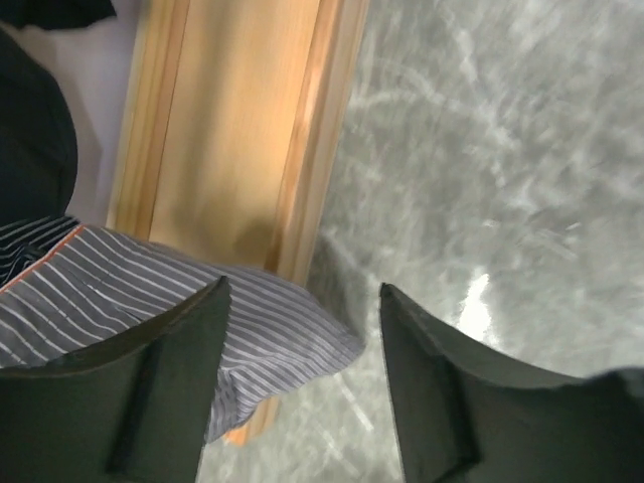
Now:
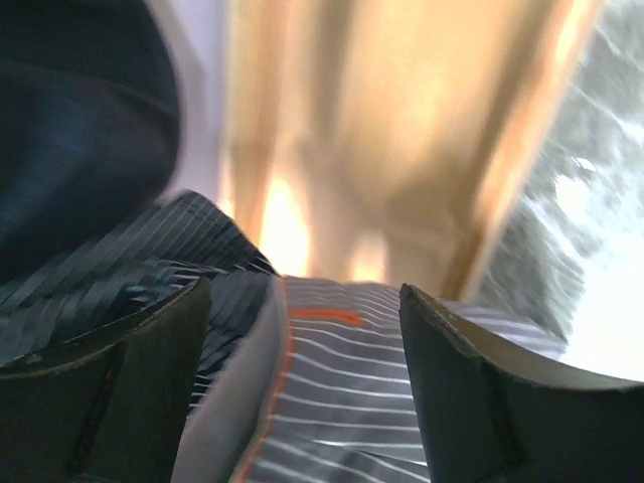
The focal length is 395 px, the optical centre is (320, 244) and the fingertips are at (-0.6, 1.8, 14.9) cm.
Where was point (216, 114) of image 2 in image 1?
[107, 181]
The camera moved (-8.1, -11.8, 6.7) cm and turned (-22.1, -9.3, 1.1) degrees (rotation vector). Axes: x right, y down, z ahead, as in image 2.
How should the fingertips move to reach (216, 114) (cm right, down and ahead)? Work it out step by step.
In image 1: (107, 181)
Lens distortion: small
Without the rotation = (107, 181) rotated by (22.1, 9.3, -1.1) degrees = (158, 21)
Disparity in y = 21 - 114 = -93 px
Pixels from centre = 21 - 244 = -223 px
Depth = (focal length · move down - pixels from centre · move ahead) / disparity = (395 · (-11.8) - (-223) · 6.7) / (-93) = (-4661 - (-1494.1)) / (-93) = -3166.9 / (-93) = 34.1 cm
Right of the camera = (x - centre x) · depth / focal length = (216 - 320) · 34.1 / 395 = -9.0 cm
Down from the camera = (y - centre y) · depth / focal length = (114 - 244) · 34.1 / 395 = -11.2 cm
Offset = (right, down, depth) - fingertips = (-9.0, -11.2, 34.1) - (-0.6, 1.8, 14.9) = (-8.4, -13.0, 19.2) cm
If I closed now, would that point be between the fingertips? no
